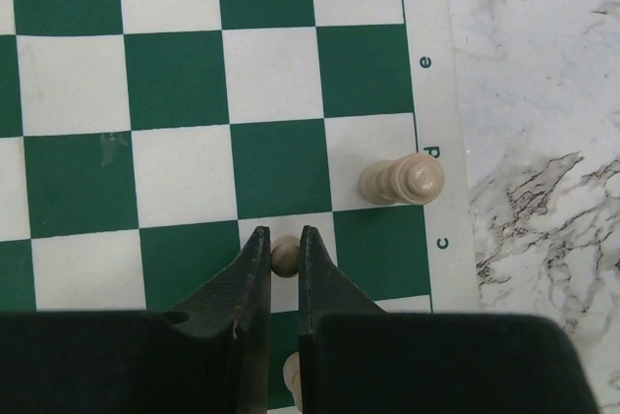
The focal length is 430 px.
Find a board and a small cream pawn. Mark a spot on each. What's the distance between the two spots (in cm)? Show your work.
Board: at (152, 93), depth ≈ 16.1 cm
Small cream pawn: at (404, 180), depth ≈ 12.5 cm
Offset in the image plane ≈ 9.3 cm
Depth offset = 16.1 − 12.5 = 3.6 cm
Straight-line distance = √(offset in the image plane² + depth offset²) = √(9.3² + 3.6²) = 10.0 cm
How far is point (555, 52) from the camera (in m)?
0.18
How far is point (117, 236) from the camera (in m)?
0.16
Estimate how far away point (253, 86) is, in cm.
16.6
